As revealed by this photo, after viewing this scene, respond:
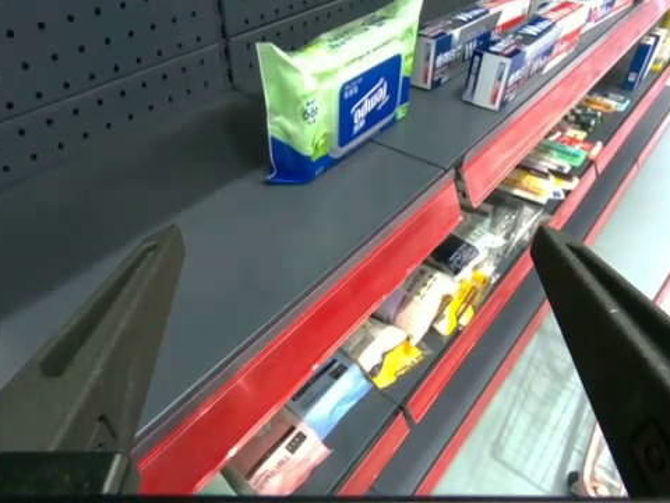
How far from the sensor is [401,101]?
46.6 centimetres

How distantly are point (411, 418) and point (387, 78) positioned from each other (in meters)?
0.507

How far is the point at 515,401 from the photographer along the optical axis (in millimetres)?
1235

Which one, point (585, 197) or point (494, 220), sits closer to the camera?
point (494, 220)

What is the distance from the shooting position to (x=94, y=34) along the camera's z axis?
423 millimetres

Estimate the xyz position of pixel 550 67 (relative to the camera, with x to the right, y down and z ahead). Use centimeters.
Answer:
(26.6, -22.6, 57.1)

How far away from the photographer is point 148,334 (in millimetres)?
104

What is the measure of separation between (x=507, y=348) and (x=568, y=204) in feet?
1.297

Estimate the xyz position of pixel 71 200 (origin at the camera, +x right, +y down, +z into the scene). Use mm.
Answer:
(-228, -44, 392)

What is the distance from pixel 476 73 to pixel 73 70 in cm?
39.8

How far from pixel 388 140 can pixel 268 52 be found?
16.6 cm

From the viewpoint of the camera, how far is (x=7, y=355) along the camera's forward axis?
0.274m

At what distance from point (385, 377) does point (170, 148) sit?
47.2 cm

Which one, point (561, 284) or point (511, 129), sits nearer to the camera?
point (561, 284)

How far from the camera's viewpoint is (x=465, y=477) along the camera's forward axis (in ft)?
3.606

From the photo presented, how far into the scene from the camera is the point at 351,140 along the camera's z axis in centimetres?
41.2

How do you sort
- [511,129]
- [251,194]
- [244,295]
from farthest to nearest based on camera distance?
[511,129], [251,194], [244,295]

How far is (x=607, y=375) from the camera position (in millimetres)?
94

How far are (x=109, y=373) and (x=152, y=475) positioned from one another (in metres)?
0.188

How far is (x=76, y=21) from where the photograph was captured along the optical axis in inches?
16.08

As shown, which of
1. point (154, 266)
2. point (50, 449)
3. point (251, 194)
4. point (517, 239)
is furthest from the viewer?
point (517, 239)

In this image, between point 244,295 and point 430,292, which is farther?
point 430,292

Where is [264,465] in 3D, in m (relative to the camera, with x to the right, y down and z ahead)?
(-0.092, 0.280, 0.591)
